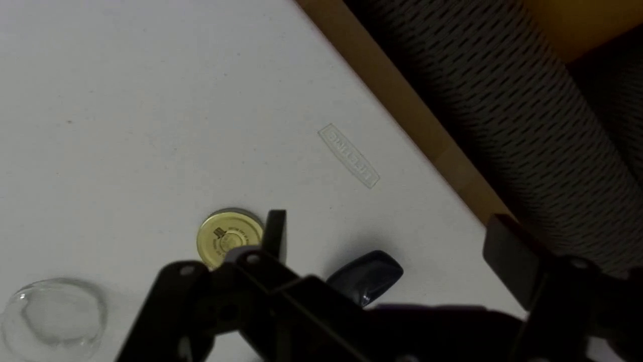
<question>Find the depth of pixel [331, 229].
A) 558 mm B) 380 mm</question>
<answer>B) 380 mm</answer>
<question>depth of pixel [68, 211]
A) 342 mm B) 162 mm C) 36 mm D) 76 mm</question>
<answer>A) 342 mm</answer>
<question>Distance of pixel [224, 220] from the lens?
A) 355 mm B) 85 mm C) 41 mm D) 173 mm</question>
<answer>A) 355 mm</answer>
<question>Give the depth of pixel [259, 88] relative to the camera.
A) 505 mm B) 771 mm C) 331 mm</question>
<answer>C) 331 mm</answer>
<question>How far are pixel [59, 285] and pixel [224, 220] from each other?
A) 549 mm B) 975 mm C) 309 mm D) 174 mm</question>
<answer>D) 174 mm</answer>
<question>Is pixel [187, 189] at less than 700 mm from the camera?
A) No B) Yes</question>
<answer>B) Yes</answer>
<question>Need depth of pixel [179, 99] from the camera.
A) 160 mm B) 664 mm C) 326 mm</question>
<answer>C) 326 mm</answer>
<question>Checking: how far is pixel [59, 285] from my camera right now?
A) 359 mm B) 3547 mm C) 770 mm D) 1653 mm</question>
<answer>A) 359 mm</answer>
